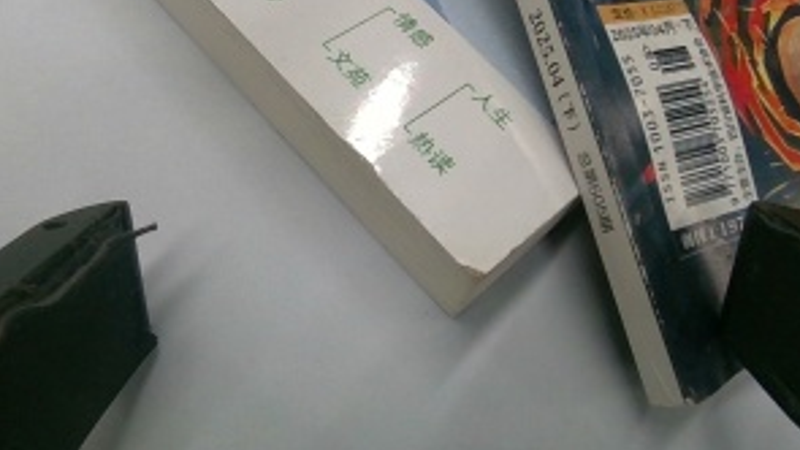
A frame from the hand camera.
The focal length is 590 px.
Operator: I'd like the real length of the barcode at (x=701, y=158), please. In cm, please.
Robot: About 2.1 centimeters
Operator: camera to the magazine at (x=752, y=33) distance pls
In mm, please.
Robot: About 108 millimeters
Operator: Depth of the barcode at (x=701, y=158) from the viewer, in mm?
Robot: About 99 millimeters
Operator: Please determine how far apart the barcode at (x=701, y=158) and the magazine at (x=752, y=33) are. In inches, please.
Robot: About 1.2 inches
